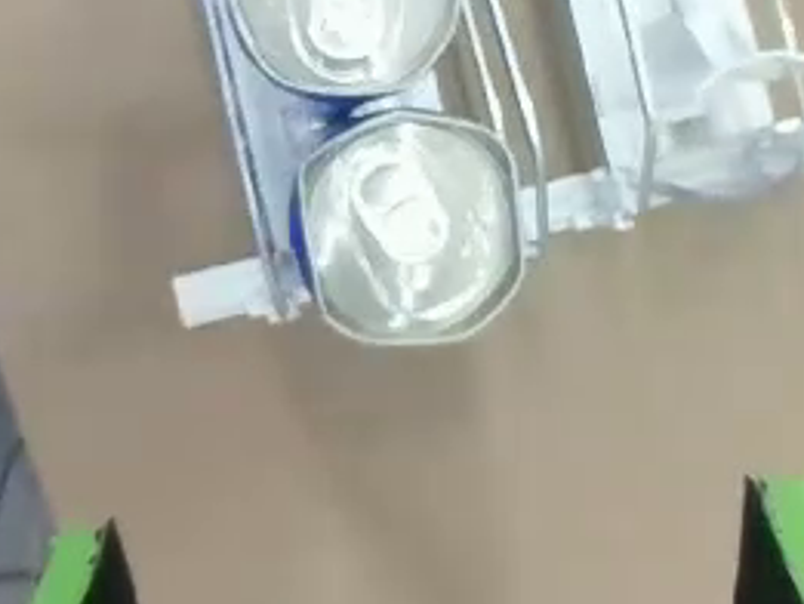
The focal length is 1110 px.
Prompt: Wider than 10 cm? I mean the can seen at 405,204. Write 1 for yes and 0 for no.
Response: 0

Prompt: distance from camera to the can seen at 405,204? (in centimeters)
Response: 23.3 cm.

